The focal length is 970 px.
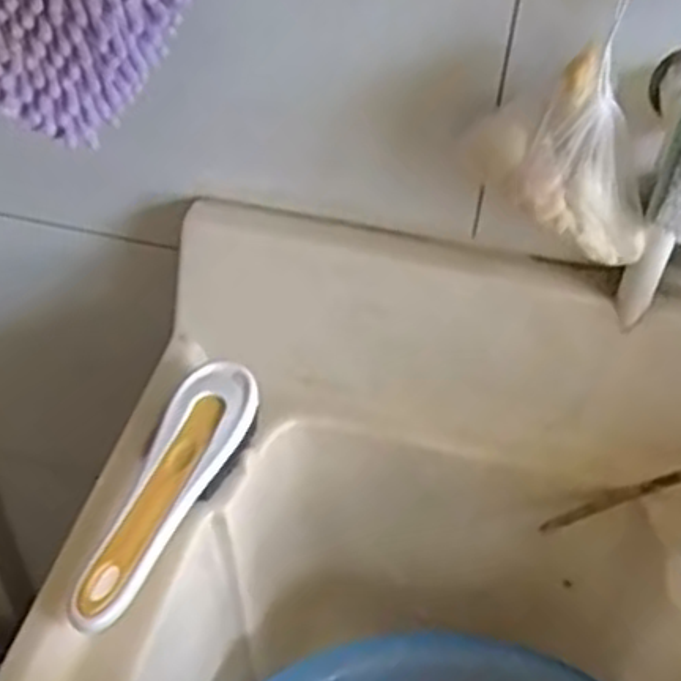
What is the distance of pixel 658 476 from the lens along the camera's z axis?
600mm

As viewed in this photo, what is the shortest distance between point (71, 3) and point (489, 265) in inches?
11.35

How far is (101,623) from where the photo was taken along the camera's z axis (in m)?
0.492

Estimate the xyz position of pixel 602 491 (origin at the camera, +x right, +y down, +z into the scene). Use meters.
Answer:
(0.164, 0.096, 0.607)

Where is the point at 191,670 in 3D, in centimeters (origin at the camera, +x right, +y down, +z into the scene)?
(-9.2, 20.4, 58.0)

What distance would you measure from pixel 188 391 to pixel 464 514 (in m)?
0.207

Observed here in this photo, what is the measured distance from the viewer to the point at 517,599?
26.89 inches

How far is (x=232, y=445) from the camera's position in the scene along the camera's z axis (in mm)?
578

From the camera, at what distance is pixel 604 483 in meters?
0.609

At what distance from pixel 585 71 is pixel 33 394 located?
0.606 meters

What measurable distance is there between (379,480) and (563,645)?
0.175 m

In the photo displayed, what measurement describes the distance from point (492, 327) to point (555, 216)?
12.3cm

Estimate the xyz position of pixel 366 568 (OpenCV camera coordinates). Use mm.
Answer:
(19, 168, 701)

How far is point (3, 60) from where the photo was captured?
1.591ft

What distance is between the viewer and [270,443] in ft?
2.033

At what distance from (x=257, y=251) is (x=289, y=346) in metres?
0.067

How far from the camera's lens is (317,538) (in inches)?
27.12

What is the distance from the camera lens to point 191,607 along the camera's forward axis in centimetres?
56.8
